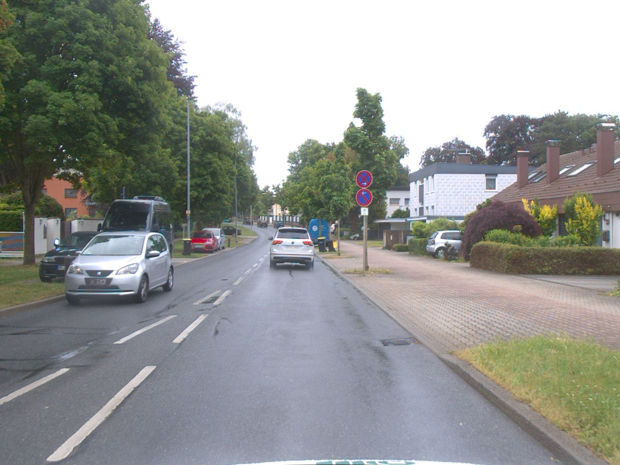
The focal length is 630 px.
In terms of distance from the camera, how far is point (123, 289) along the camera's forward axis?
45.3 feet

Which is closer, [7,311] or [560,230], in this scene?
[7,311]

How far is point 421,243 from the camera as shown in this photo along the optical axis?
35666mm

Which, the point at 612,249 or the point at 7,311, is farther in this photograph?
the point at 612,249

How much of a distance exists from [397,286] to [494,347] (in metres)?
9.14

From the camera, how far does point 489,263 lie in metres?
23.4

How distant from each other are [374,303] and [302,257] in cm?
1175

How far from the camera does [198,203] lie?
42.9 m

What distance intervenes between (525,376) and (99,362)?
4828 mm

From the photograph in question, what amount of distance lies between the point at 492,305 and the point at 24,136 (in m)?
17.9

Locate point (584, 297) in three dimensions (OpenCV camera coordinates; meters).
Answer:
(5.68, 1.29, 12.75)

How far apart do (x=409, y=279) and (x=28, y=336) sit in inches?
450

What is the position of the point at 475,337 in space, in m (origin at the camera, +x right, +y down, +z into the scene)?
(2.25, 1.36, 8.46)

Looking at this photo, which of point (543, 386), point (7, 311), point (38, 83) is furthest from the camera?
point (38, 83)

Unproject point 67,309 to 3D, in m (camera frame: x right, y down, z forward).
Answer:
(-4.83, 1.47, 12.67)

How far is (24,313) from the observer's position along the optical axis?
38.9ft

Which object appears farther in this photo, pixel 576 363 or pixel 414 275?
pixel 414 275

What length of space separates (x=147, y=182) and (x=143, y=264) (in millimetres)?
21164

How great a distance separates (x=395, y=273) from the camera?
68.6 feet

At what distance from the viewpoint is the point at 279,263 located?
91.1 ft

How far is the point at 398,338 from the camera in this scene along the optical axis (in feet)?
29.1

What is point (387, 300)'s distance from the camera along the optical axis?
517 inches

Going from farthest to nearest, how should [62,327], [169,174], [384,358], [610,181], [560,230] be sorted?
[169,174], [560,230], [610,181], [62,327], [384,358]
